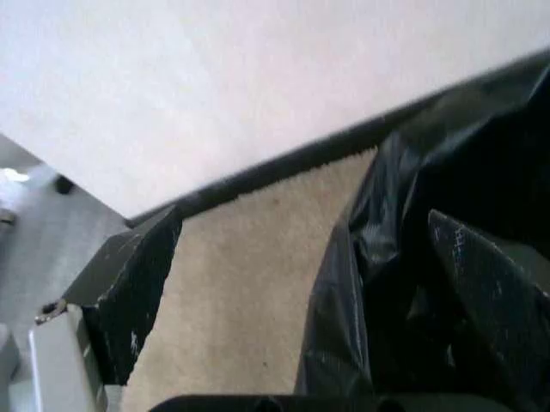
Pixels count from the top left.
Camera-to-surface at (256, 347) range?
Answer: 45.3 cm.
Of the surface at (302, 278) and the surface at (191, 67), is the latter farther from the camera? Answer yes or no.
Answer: no
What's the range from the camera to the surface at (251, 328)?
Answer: Close to 46.8 cm.
